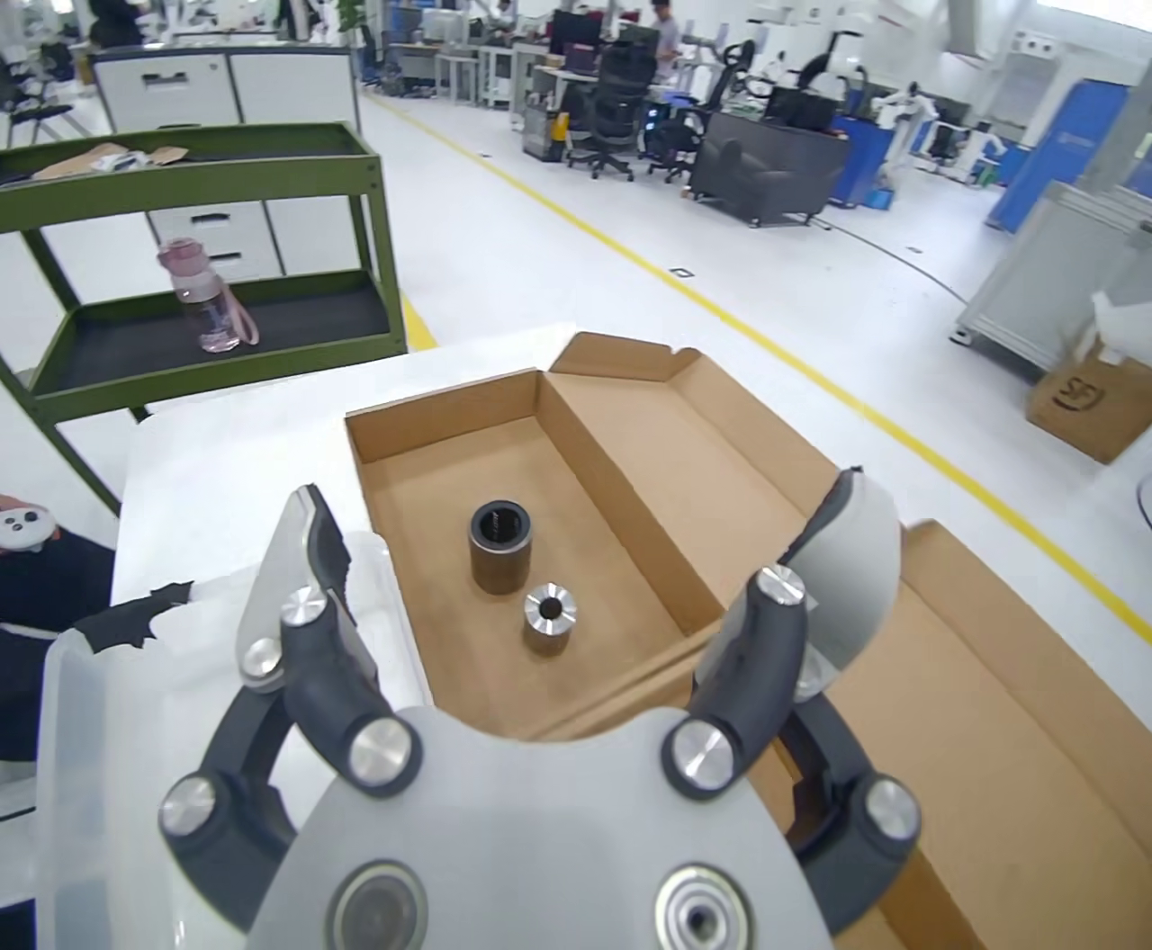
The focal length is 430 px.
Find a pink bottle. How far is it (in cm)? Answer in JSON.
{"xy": [221, 321], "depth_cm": 85.2}
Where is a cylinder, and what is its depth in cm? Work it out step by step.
Position in the image: (501, 525)
Edge pixels: (500, 500), (500, 595)
Apparent size = 595 - 500 = 95 px
True size: about 8.1 cm
Depth = focal length * true size / apparent size = 430 * 8.1 / 95 = 36.7 cm
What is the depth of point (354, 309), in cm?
102.0
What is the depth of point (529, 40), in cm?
434.3
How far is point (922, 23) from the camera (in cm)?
317.7
